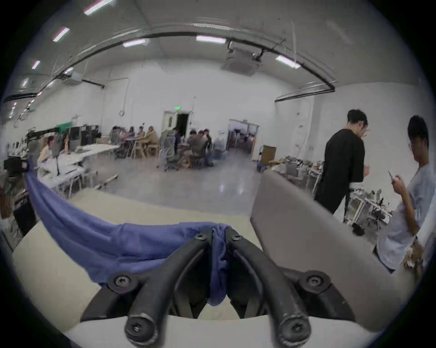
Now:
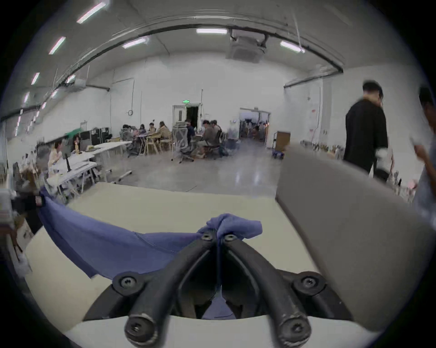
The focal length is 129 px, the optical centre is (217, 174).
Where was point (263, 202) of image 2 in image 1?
[239, 221]
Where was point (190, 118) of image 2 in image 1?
[179, 126]
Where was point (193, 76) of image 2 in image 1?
[187, 83]
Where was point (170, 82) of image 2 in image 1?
[164, 86]
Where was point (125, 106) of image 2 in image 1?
[117, 105]
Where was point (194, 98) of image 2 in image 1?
[185, 105]
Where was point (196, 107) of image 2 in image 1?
[187, 115]
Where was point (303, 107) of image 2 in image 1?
[292, 122]
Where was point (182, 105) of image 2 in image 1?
[173, 111]
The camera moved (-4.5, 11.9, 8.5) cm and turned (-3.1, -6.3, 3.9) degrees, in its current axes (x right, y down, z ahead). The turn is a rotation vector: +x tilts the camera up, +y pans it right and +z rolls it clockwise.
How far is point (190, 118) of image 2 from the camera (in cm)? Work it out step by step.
Same point in image 1: (179, 126)
Lens distortion: too large to triangulate
Estimated depth ≈ 621.5 cm
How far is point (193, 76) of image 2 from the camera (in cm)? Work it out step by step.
Same point in image 1: (187, 83)
Lens distortion: too large to triangulate
Estimated depth ≈ 533.9 cm
